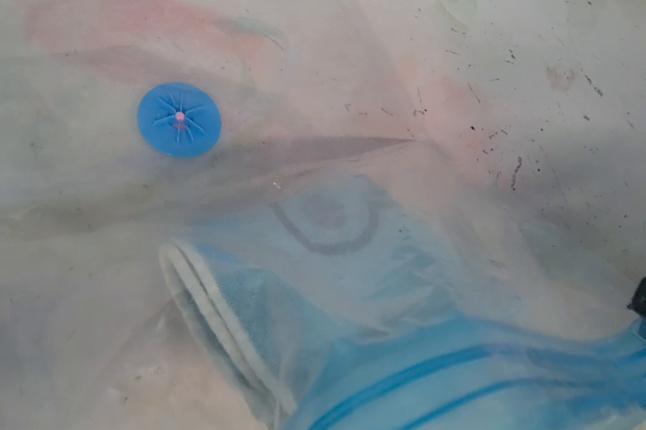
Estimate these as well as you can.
- From the camera, how far is the round blue valve (m)? Digits only.
= 0.272
- Is the width of the round blue valve above 0.03 m?
= yes
